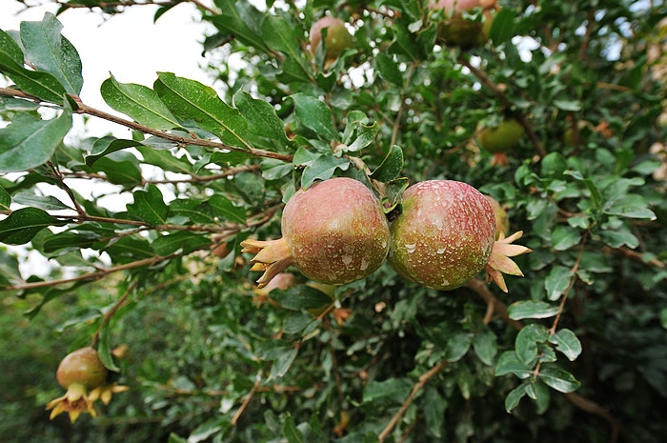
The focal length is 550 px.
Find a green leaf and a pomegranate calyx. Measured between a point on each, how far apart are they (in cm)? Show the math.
Green leaf: pixel (202, 109), depth ≈ 32.6 cm
Pomegranate calyx: pixel (504, 259), depth ≈ 35.7 cm
Offset in the image plane ≈ 21.0 cm
Depth offset = 35.7 - 32.6 = 3.1 cm
Distance = √(offset in the image plane² + depth offset²) = √(21.0² + 3.1²) = 21.2 cm
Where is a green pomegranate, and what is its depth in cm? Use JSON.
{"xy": [327, 234], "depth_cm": 31.0}
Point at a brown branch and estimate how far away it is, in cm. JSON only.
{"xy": [506, 104], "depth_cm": 59.3}
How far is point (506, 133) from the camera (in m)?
0.612
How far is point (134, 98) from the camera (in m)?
0.316
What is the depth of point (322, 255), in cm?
31.6
